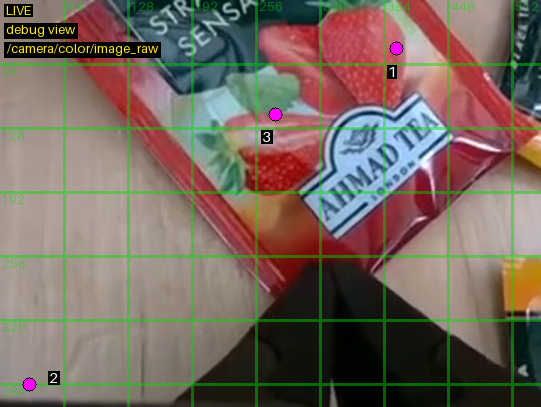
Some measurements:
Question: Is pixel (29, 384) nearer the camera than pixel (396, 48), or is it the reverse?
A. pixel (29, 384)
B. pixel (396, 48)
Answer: A.

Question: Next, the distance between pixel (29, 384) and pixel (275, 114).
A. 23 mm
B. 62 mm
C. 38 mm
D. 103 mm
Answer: B.

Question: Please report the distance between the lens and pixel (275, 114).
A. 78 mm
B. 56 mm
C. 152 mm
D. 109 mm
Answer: D.

